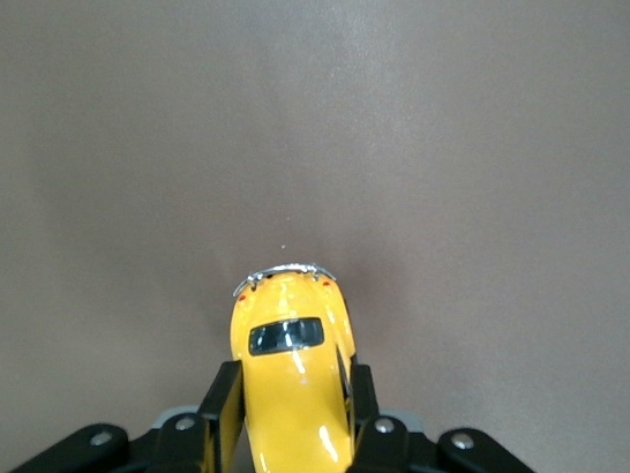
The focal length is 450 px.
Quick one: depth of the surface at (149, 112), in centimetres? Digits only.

19.1

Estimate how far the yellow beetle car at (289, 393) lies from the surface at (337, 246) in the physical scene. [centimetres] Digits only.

6.2

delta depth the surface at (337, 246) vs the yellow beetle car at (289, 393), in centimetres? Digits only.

3.5

